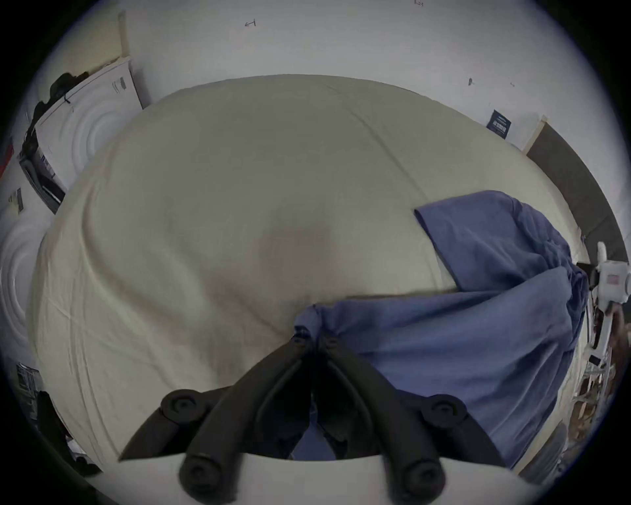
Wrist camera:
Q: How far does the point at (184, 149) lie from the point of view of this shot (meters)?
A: About 0.183 m.
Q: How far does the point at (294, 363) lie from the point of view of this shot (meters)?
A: About 0.074 m.
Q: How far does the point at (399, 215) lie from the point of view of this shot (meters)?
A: About 0.142 m.
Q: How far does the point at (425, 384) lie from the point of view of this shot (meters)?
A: About 0.101 m.
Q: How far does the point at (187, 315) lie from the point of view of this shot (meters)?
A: About 0.096 m.
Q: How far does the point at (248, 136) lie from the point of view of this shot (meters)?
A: About 0.192 m.
